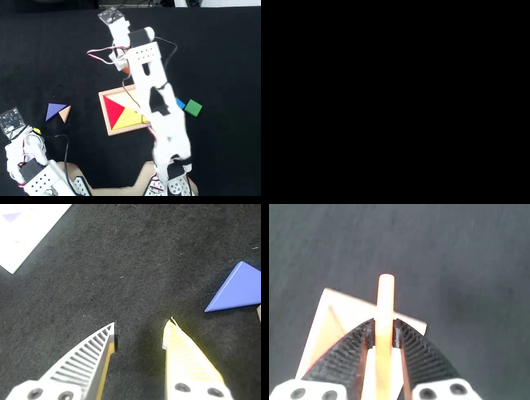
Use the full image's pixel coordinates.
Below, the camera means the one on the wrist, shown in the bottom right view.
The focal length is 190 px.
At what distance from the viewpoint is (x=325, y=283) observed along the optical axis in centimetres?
21.7

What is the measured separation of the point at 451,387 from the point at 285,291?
0.206m

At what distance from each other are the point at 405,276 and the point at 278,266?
139 mm

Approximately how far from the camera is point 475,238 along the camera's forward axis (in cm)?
22.1

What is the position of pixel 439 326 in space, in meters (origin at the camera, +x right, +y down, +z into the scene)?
(0.047, 0.030, 0.234)

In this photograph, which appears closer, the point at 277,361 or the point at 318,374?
the point at 318,374

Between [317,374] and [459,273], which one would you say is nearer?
[317,374]

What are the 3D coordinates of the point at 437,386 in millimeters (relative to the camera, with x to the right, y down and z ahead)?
(15, 33, 77)

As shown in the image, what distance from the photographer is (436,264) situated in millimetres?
223

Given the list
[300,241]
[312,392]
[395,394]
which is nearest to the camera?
[312,392]

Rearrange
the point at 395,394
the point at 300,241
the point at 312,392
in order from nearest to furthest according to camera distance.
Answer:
the point at 312,392
the point at 300,241
the point at 395,394

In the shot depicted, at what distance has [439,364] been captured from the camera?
9.2 cm

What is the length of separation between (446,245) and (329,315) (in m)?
0.155

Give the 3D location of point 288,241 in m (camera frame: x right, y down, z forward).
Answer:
(-0.119, -0.065, 0.206)

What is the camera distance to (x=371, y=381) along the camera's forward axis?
237 mm

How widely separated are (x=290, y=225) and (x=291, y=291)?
70 mm

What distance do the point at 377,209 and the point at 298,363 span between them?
0.201 meters

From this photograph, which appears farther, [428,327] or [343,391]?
[428,327]

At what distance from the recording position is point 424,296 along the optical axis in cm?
22.7

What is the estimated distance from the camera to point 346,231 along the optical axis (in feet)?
0.689

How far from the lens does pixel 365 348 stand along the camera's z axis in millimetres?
108

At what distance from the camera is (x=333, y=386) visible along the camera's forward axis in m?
0.075

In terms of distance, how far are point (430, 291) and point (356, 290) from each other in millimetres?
86
